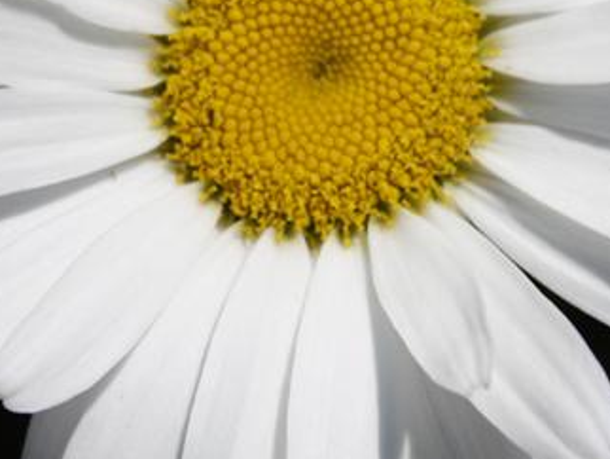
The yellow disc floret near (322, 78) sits 20.8 cm from the camera.
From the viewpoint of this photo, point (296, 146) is 20.6 cm away.
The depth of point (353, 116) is 20.7 cm.
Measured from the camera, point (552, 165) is 19.8 cm away.
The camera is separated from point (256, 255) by 20.3 cm.
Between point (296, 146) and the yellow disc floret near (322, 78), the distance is 0.6 cm.
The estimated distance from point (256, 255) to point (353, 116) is 1.3 cm.
